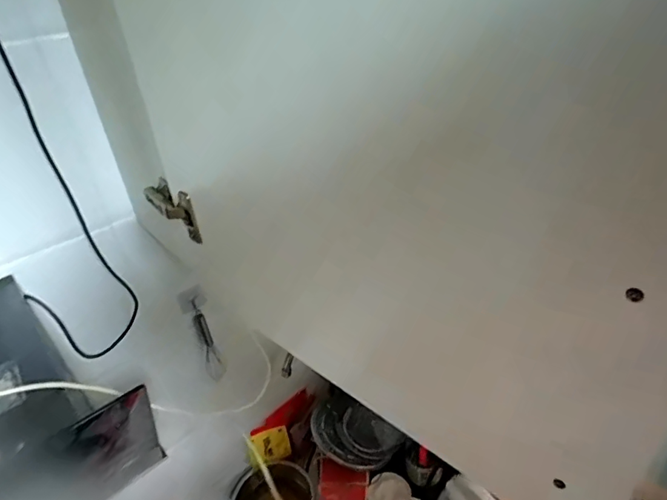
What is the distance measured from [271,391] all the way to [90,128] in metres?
0.903

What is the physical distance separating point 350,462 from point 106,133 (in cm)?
90.8

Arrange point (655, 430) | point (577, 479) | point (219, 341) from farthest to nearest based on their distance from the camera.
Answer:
point (219, 341) > point (577, 479) > point (655, 430)

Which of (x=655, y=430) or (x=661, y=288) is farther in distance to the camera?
(x=655, y=430)

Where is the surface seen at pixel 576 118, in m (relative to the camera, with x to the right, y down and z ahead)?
(0.168, -0.091, 0.313)

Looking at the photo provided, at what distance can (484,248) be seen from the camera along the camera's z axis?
1.745 feet

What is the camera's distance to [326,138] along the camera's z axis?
476mm

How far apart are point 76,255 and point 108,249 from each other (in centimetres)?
4.9

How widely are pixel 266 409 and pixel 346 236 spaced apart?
903 millimetres

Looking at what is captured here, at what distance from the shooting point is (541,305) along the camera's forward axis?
57.2 centimetres

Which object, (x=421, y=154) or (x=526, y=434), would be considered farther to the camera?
(x=526, y=434)

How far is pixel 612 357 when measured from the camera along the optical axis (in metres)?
0.574

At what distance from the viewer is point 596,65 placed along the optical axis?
0.240 m

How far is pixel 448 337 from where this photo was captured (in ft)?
2.177

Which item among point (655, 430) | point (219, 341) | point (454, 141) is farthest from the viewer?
point (219, 341)

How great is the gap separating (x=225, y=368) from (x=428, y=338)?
22.27 inches

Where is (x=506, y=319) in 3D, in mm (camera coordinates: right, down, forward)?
(232, 93, 609)

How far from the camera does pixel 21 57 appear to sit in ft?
1.908

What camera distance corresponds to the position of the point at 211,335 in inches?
39.80

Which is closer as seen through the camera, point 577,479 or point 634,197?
point 634,197

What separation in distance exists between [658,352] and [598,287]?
4.64 inches

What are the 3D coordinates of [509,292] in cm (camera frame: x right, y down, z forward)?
(22.5, 5.4, 57.7)

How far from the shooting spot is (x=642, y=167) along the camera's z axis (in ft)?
1.222
